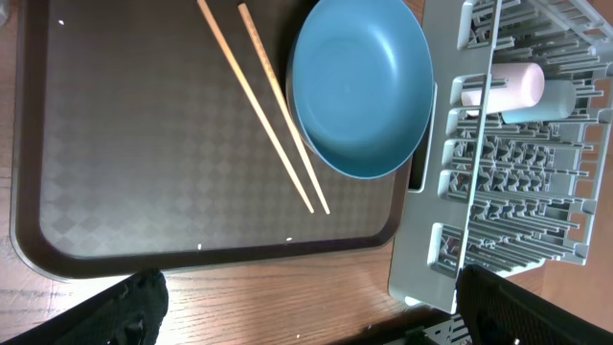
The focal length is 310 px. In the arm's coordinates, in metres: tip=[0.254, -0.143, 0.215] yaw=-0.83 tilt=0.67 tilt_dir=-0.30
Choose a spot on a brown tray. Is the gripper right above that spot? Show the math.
Brown tray: at (154, 187)
Spot straight below the gripper: (167, 181)
Gap right in the image ≈ -0.010 m
Gap up in the image ≈ -0.004 m
Image right, in the arm's axes = (cos(yaw), sin(yaw)) = (cos(-0.83), sin(-0.83)) = (0.675, -0.738)
Image up, in the arm's axes = (-sin(yaw), cos(yaw)) = (0.738, 0.675)
Move = gap right × image right + gap up × image up = -0.010 × (0.675, -0.738) + (-0.004) × (0.738, 0.675) = (-0.010, 0.005) m
Goal = tip + move = (0.254, -0.143) + (-0.010, 0.005) = (0.244, -0.138) m
Length of the move = √((-0.010)² + 0.005²) = 0.011 m
Lined up (within 0.02 m)? 0.011 < 0.02, so yes
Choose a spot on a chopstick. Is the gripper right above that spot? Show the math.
Chopstick: at (280, 149)
Spot straight below the gripper: (167, 181)
Gap right in the image ≈ 0.114 m
Gap up in the image ≈ 0.027 m
Image right, in the arm's axes = (cos(yaw), sin(yaw)) = (cos(-0.83), sin(-0.83)) = (0.675, -0.738)
Image up, in the arm's axes = (-sin(yaw), cos(yaw)) = (0.738, 0.675)
Move = gap right × image right + gap up × image up = 0.114 × (0.675, -0.738) + 0.027 × (0.738, 0.675) = (0.097, -0.066) m
Goal = tip + move = (0.254, -0.143) + (0.097, -0.066) = (0.351, -0.209) m
Length of the move = √(0.097² + (-0.066)²) = 0.117 m
Lined up (within 0.02 m)? 0.117 ≥ 0.02, so no
